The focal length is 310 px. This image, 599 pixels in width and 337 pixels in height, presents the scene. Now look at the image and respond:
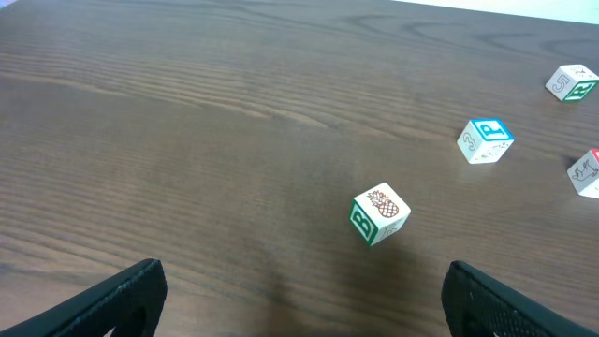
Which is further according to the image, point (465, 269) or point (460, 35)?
point (460, 35)

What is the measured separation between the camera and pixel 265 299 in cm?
20.2

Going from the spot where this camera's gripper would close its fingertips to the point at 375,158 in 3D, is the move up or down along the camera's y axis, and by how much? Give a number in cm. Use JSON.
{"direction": "up", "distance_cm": 4.4}

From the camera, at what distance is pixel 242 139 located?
294 mm

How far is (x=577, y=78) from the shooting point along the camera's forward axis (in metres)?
0.336

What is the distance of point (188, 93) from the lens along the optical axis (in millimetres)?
336

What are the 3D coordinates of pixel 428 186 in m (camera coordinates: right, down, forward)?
(0.111, 0.015, 0.267)

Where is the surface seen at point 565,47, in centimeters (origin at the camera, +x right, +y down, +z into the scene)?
(38.6, -17.9, 44.0)

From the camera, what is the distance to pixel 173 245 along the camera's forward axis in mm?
223

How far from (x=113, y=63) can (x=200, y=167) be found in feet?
0.694

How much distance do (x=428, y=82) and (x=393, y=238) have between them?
0.734 ft

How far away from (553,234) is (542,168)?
0.074 m

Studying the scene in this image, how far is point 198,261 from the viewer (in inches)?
8.50

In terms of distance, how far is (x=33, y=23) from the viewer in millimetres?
420

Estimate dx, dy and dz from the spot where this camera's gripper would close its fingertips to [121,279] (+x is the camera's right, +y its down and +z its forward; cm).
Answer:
(-4.5, -0.6, -1.8)

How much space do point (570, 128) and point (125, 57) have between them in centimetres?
52.1

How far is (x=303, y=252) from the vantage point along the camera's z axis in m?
0.224

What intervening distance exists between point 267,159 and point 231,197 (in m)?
0.050

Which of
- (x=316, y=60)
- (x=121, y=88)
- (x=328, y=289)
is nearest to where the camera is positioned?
(x=328, y=289)

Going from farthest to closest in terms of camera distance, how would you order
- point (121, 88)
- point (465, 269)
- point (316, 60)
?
1. point (316, 60)
2. point (121, 88)
3. point (465, 269)

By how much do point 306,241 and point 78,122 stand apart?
0.846ft

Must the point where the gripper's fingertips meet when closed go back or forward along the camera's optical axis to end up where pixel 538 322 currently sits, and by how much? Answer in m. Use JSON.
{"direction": "back", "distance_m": 0.036}

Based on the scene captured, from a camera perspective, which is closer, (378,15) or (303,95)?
(303,95)

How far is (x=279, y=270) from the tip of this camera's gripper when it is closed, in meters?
0.126

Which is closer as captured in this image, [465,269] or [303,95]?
[465,269]

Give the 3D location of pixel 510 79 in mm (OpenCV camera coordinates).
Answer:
(265, -115, 382)

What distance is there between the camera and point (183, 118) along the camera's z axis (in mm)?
310
